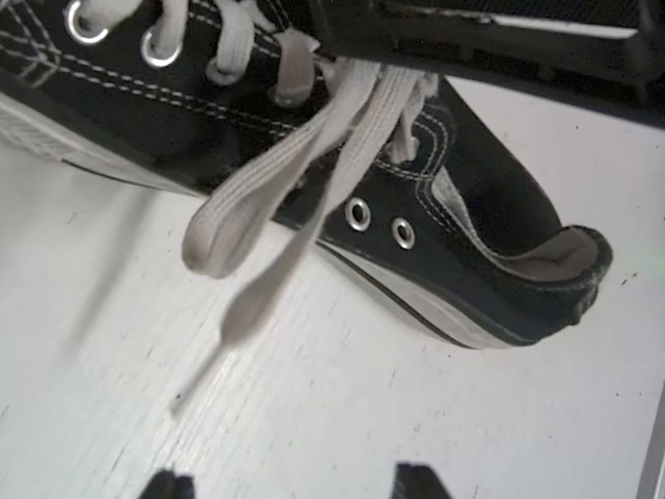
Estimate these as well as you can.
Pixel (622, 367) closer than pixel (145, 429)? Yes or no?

no

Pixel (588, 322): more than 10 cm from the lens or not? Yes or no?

yes

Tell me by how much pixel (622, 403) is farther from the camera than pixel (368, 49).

18.6 cm

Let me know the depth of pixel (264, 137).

14.6 cm

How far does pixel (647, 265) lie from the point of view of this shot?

32.8 cm

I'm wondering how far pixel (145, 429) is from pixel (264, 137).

7.9 cm

